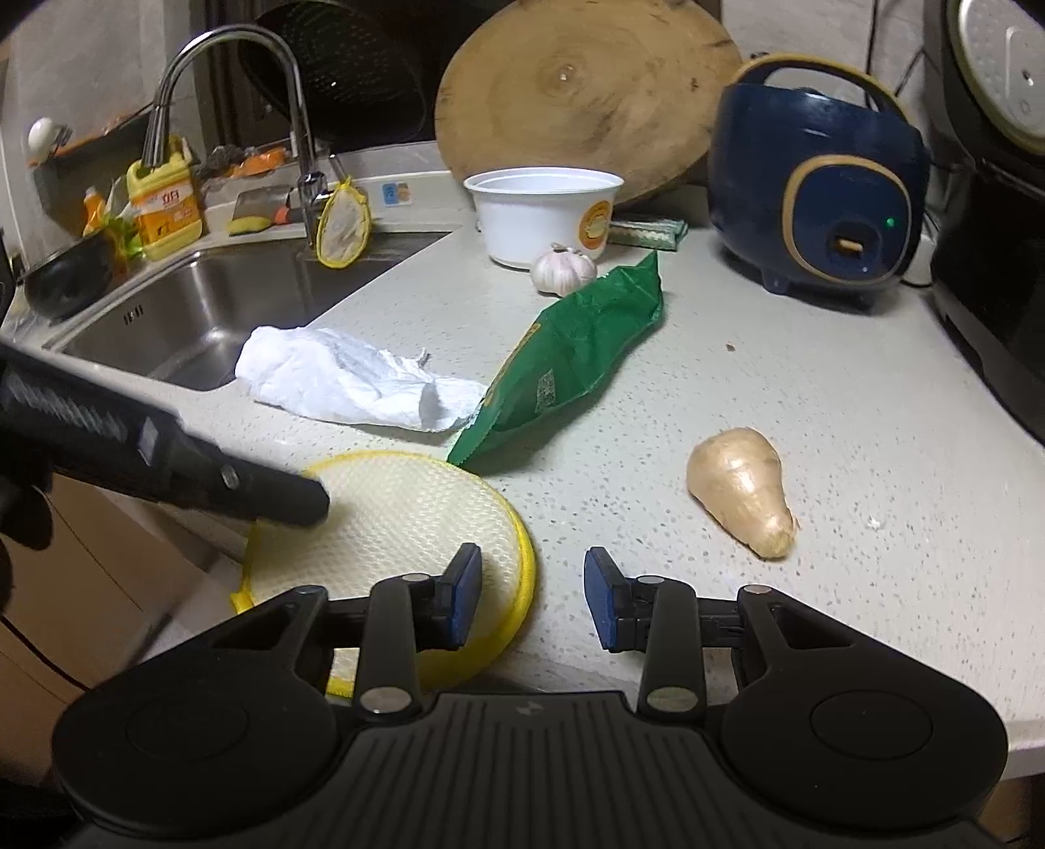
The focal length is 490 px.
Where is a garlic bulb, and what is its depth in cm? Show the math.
Location: (563, 272)
Opposite edges: (534, 287), (586, 255)
Apparent span = √((586 - 534)² + (287 - 255)²) = 61 px
Actual span ≈ 4.8 cm
Distance = focal length · actual span / apparent span = 490 · 4.8 / 61 = 38.6 cm
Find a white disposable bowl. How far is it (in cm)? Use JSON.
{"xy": [541, 217], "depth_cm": 36.9}
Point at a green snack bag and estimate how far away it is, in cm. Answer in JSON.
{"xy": [575, 352], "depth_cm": 24.8}
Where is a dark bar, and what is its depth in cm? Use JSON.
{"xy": [197, 458], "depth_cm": 11.3}
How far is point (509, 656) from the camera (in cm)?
14.9
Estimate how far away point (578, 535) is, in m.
0.193
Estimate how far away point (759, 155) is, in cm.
31.0
